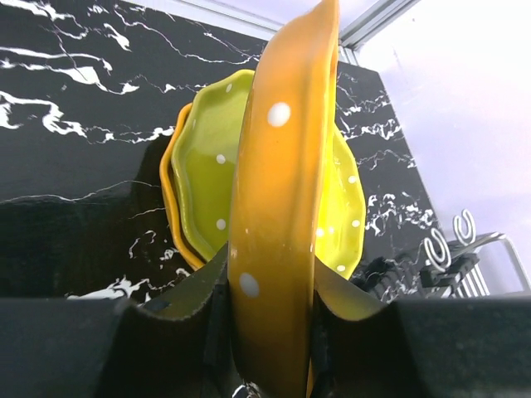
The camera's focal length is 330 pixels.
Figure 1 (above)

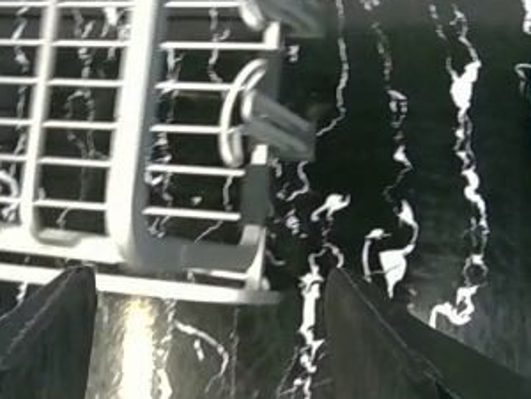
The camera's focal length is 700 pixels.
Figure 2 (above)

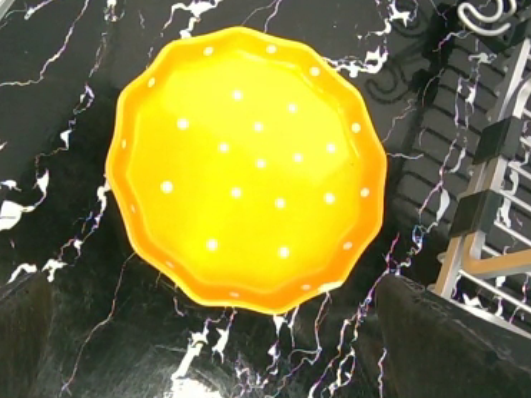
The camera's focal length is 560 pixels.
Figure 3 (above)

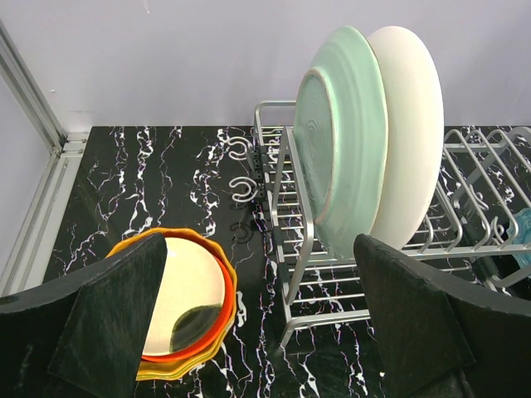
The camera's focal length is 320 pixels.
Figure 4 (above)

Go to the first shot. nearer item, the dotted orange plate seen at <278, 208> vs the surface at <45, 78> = the dotted orange plate seen at <278, 208>
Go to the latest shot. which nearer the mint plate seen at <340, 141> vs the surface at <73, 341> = the surface at <73, 341>
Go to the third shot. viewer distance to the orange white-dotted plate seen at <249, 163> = 39 cm
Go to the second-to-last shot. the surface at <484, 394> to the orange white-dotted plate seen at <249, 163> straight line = 30 cm
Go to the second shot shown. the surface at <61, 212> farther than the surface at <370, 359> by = 32 cm
